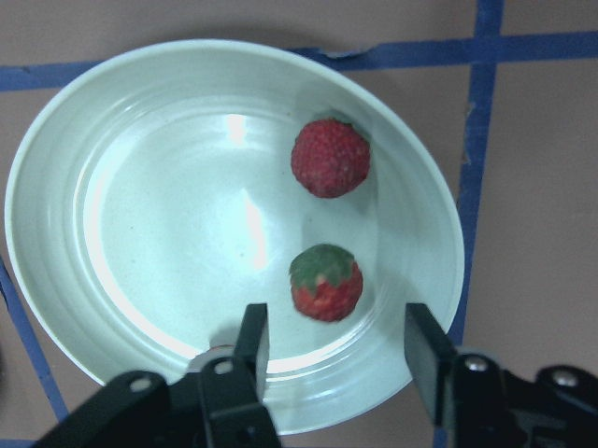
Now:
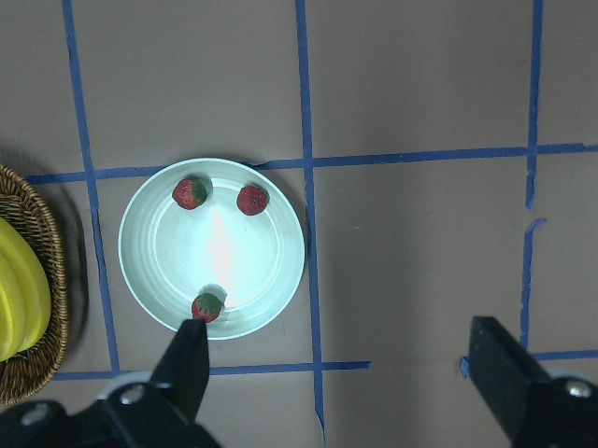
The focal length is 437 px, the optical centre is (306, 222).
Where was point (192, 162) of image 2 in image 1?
[166, 53]
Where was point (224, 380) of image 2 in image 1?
out of view
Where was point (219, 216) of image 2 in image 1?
[244, 185]
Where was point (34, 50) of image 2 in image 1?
out of view
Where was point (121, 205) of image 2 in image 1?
[13, 159]
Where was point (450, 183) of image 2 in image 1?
out of view
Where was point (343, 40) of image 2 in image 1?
out of view
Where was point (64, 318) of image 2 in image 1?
out of view
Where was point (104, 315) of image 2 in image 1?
[32, 362]
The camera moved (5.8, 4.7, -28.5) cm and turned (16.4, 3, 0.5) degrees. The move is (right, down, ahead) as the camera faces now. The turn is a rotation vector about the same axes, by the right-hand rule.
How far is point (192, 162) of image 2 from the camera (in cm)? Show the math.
In image 1: (166, 53)
Lens distortion: small
Corrected for the turn = (166, 53) rotated by (-16.4, -3, -0.5) degrees = (149, 185)
Parallax in x = 149 − 192 = -43 px
Pixels from centre = 149 − 306 = -157 px
Depth = (focal length × move right − pixels from centre × move ahead) / parallax = (437 × 5.8 − (-157) × (-28.5)) / (-43) = (2534.6 − 4474.5) / (-43) = -1939.9 / (-43) = 45.1 cm
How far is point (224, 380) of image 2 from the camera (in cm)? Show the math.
In image 1: out of view, so can't triangulate
Estimated depth ≈ 51.4 cm
